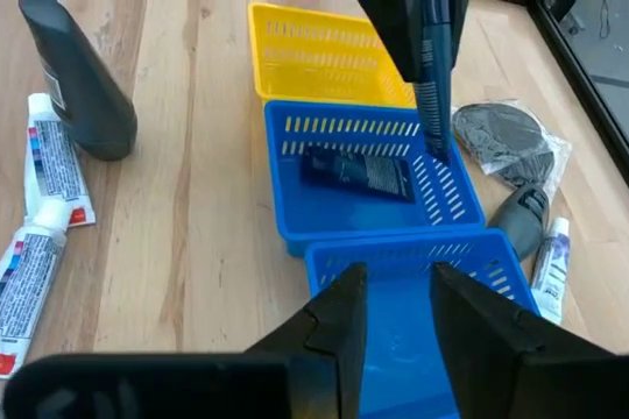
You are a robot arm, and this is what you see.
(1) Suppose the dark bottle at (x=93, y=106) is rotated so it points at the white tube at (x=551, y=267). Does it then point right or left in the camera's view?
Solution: right
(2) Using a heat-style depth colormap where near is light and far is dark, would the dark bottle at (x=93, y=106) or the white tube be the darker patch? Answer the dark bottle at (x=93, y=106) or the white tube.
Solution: the white tube
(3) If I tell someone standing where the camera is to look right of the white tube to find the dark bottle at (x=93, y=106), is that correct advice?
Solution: no
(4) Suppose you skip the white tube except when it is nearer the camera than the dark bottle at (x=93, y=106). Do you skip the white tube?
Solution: yes
